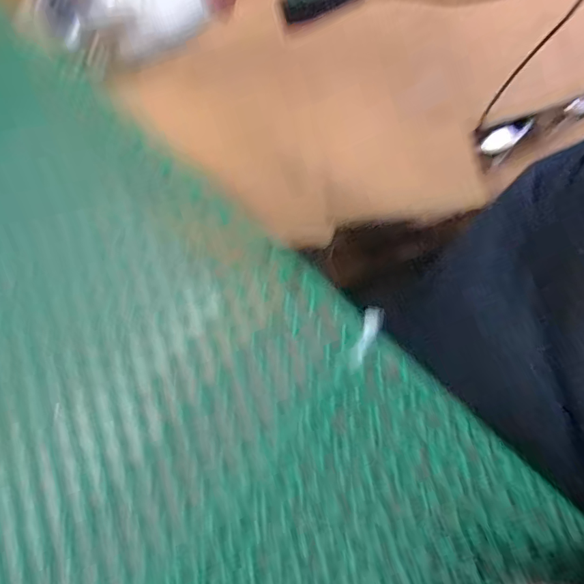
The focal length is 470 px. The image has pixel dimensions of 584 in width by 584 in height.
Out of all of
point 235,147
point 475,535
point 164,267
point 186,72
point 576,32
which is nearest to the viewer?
point 475,535

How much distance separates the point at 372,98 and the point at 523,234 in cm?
43.6

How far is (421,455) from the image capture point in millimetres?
209

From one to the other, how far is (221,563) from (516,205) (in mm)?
381

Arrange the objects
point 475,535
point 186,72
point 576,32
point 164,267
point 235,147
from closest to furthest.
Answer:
point 475,535
point 164,267
point 576,32
point 186,72
point 235,147

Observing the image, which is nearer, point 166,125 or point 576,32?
point 576,32

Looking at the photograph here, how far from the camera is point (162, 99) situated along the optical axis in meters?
0.637

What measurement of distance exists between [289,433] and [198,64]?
1.881 feet

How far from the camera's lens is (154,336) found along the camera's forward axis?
225 millimetres

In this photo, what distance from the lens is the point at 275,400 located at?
0.702 feet

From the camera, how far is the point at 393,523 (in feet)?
0.663

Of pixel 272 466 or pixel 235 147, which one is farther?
pixel 235 147

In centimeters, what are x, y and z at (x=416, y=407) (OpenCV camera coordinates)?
(5.7, 5.3, 21.4)

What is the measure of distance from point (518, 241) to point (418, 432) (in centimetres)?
25.6

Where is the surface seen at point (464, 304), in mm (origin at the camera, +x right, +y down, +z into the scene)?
(151, 11, 408)

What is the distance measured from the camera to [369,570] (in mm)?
198

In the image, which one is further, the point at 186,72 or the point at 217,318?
the point at 186,72

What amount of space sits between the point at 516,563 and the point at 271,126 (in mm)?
654

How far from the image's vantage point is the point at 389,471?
0.682 ft

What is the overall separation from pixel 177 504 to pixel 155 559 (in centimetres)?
2.3

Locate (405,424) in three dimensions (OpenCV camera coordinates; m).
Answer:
(0.052, 0.060, 0.213)

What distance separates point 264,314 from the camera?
224 mm

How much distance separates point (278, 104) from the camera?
0.710 m
